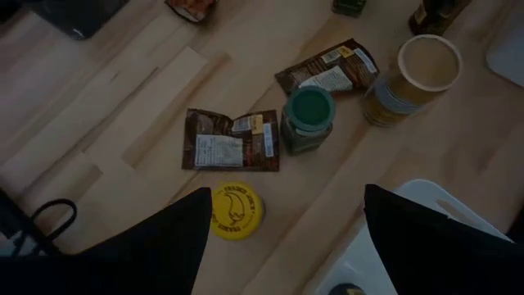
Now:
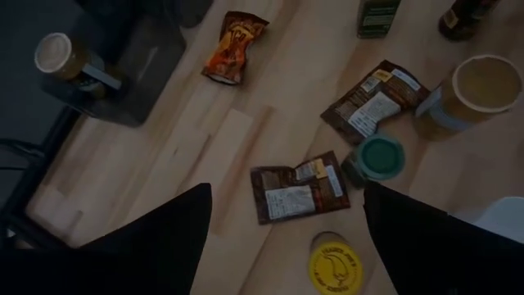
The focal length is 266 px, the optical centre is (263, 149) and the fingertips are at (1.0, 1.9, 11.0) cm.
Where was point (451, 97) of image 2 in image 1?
[397, 75]
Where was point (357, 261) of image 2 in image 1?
[256, 205]
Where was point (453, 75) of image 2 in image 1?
[400, 50]
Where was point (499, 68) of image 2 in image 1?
[443, 51]
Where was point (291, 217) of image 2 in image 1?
[217, 168]
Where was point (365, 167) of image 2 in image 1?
[294, 117]
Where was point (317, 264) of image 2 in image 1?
[215, 200]
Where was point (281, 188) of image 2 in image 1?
[213, 134]
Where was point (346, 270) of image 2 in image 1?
[243, 211]
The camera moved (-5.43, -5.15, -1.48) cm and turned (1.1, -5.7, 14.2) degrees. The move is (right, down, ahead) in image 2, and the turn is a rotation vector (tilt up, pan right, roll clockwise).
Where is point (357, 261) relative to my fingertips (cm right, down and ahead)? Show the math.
Match in image 1: (256, 205)
Lens distortion: small
Without the rotation = (256, 205) rotated by (-1.1, 5.7, -14.2) degrees = (297, 207)
Parallax in x = 297 - 357 = -60 px
Pixels from centre = 297 - 263 = 34 px
Depth = (focal length · move right - pixels from centre · move ahead) / parallax = (266 · (-5.43) - 34 · (-1.48)) / (-60) = (-1444.38 - (-50.32)) / (-60) = -1394.06 / (-60) = 23.2 cm
Right of the camera = (x - centre x) · depth / focal length = (357 - 263) · 23.2 / 266 = 8.2 cm
Down from the camera = (y - centre y) · depth / focal length = (261 - 149) · 23.2 / 266 = 9.8 cm
From the fingertips = (right, down, depth) - fingertips = (8.2, 9.8, 23.2) - (1.0, 1.9, 11.0) = (7.2, 7.9, 12.2) cm
Would the fingertips close on that exact spot? no
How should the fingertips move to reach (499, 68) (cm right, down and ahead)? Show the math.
Match in image 1: (443, 51)
Lens distortion: small
Without the rotation = (443, 51) rotated by (-1.1, 5.7, -14.2) degrees = (450, 3)
Parallax in y = 3 - 68 = -65 px
Pixels from centre = 3 - 149 = -146 px
Depth = (focal length · move down - pixels from centre · move ahead) / parallax = (266 · (-5.15) - (-146) · (-1.48)) / (-65) = (-1369.9 - 216.08) / (-65) = -1585.98 / (-65) = 24.4 cm
Right of the camera ≈ 21.9 cm
Down from the camera ≈ -7.6 cm
From the fingertips = (right, down, depth) - fingertips = (21.9, -7.6, 24.4) - (1.0, 1.9, 11.0) = (20.9, -9.5, 13.4) cm
Would the fingertips close on that exact spot? no
